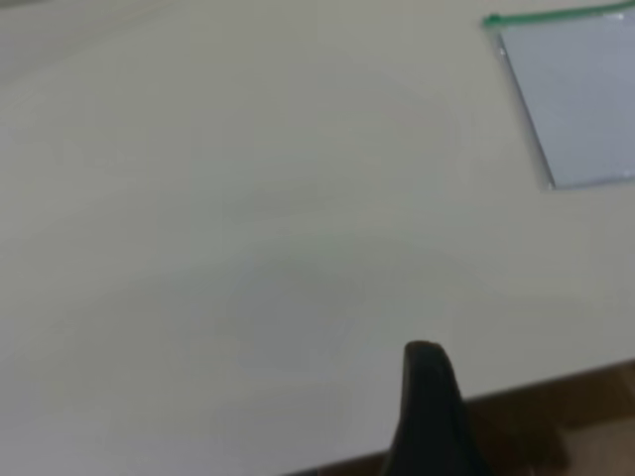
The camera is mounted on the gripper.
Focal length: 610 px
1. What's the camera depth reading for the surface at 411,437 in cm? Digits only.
9.1
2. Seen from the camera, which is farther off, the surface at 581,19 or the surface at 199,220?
surface at 581,19
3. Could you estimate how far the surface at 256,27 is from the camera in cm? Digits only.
69.2
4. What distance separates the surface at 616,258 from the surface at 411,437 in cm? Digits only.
53.0
